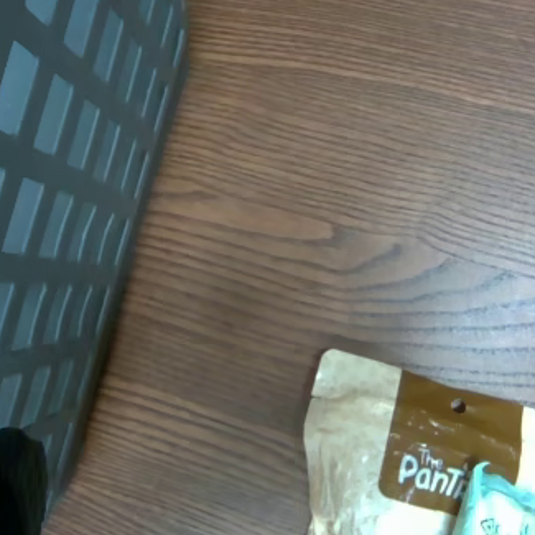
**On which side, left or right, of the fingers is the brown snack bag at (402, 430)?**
Right.

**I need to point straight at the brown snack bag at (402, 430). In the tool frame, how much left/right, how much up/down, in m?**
Right 0.054 m, then down 0.118 m.

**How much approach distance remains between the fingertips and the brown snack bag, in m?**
Approx. 0.138 m.

